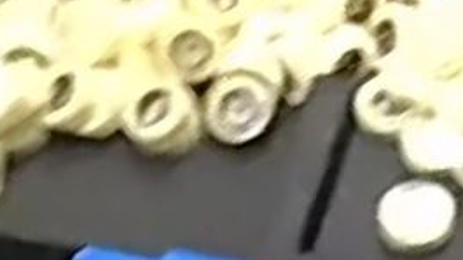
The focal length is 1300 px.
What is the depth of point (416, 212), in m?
0.563
